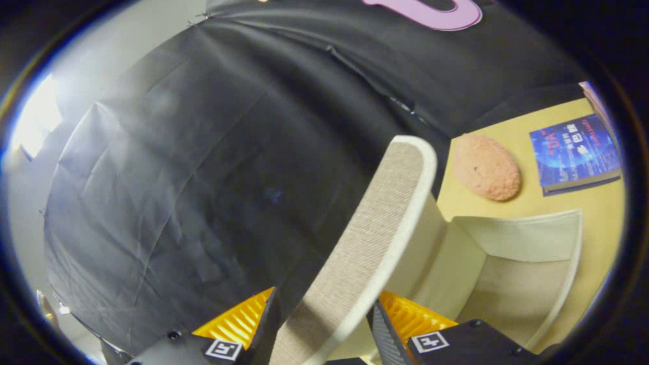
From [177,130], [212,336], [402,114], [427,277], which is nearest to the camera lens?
[212,336]

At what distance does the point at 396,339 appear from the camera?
61 millimetres

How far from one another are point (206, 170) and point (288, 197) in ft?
0.79

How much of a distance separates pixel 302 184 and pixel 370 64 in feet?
1.77

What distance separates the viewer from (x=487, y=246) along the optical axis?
255 millimetres

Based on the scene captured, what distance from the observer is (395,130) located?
0.69 meters

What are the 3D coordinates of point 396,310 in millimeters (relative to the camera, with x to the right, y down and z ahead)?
(41, 80, 91)

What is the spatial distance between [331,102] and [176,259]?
2.352 ft

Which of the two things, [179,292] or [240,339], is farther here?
[179,292]

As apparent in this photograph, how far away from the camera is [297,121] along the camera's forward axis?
0.61 meters

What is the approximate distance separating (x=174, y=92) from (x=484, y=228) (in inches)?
33.77

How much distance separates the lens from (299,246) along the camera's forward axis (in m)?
0.55

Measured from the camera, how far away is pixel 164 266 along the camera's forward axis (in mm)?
414

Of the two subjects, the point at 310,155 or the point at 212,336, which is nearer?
the point at 212,336

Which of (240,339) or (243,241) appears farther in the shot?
(243,241)

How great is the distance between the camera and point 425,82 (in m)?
0.59

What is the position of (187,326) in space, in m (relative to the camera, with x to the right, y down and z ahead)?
(-0.427, 0.483, 0.386)

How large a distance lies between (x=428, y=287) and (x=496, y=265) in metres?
0.18

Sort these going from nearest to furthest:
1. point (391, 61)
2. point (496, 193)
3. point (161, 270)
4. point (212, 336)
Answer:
1. point (212, 336)
2. point (496, 193)
3. point (161, 270)
4. point (391, 61)

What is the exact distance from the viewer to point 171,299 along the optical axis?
39.6 cm

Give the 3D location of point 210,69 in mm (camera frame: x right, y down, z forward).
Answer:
(-378, -461, 543)

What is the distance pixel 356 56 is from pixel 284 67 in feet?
0.82

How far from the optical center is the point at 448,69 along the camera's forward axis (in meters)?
0.49
